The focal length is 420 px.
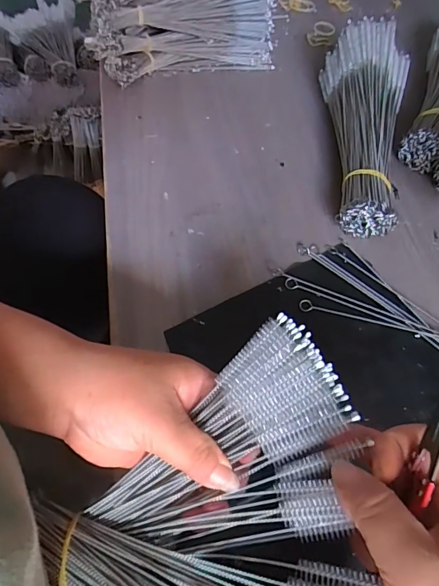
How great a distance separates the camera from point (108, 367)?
0.759 ft

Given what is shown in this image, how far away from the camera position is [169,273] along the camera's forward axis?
1.235ft

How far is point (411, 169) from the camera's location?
1.529 feet

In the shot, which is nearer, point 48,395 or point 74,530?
point 48,395

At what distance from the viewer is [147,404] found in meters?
0.23

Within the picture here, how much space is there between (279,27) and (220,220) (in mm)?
371

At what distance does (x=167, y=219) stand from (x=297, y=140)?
0.18 metres

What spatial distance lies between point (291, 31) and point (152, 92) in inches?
9.60

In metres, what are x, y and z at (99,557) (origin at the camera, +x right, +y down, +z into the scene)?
(-0.070, 0.155, 0.245)

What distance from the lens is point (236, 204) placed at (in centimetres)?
42.4

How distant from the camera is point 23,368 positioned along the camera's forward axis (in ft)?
0.76

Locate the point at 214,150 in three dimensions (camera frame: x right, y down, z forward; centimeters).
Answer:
(-0.5, -15.7, 46.1)

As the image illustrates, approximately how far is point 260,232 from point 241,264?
0.05 metres

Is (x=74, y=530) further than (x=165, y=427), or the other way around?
(x=74, y=530)

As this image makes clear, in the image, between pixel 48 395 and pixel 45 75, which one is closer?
pixel 48 395

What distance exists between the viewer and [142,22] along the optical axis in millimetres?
505

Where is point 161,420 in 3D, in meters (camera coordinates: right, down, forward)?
(-0.031, 0.068, 0.223)

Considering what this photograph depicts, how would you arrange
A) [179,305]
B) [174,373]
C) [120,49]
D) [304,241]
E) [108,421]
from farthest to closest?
[120,49], [304,241], [179,305], [174,373], [108,421]

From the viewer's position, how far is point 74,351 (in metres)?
0.24

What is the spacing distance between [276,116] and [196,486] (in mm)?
420

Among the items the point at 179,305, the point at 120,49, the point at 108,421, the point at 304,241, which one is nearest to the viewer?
the point at 108,421

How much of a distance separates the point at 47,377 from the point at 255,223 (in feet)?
0.84

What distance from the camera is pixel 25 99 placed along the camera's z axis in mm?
944
